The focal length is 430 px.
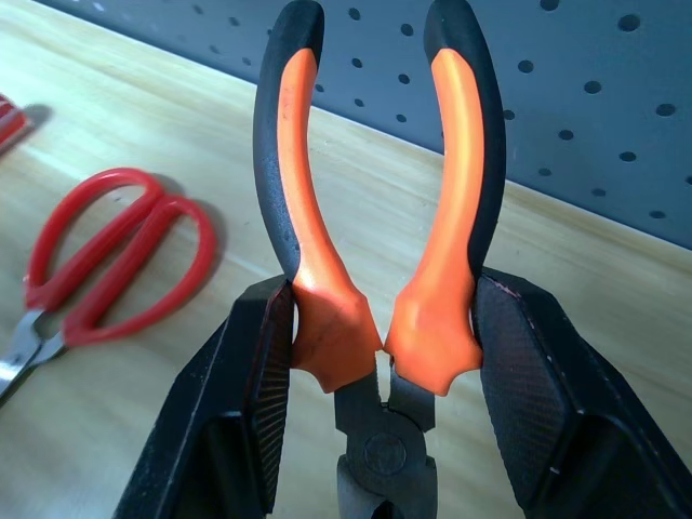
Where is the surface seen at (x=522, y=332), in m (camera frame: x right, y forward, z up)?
(0.031, 0.072, -0.013)

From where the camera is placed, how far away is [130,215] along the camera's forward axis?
20.7 cm

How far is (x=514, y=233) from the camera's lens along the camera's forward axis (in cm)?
20.0

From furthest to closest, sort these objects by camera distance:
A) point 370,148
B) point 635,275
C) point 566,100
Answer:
point 370,148 > point 635,275 > point 566,100

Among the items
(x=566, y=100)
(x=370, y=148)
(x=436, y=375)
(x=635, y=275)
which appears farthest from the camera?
(x=370, y=148)

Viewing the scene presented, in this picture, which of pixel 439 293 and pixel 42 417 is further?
pixel 42 417

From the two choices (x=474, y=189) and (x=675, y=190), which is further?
(x=675, y=190)

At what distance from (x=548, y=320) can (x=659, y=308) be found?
0.15m

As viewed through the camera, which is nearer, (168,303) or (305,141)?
(305,141)

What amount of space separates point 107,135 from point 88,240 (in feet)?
0.22

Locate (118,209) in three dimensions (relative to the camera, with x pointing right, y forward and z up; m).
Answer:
(-0.115, 0.218, 0.025)

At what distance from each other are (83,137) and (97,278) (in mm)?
94

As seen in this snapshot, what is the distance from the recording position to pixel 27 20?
0.984 ft

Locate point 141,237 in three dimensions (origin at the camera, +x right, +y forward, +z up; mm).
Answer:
(-95, 202, 9)

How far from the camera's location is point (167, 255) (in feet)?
0.67

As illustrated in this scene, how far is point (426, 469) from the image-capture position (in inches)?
3.30

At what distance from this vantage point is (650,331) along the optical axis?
17.8cm

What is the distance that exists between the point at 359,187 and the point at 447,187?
0.13 meters

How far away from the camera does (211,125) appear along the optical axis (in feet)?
0.78

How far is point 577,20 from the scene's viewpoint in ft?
0.45

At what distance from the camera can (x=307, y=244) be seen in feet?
0.29

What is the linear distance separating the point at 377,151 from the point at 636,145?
0.371 feet

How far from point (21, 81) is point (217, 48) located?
13.8 cm
